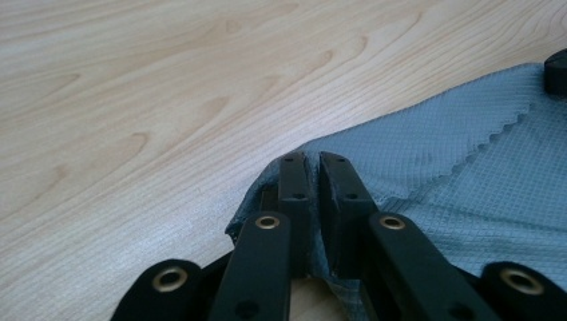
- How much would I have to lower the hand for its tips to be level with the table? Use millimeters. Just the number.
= 36
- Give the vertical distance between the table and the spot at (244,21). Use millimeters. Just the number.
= 0
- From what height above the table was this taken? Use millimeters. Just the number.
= 137
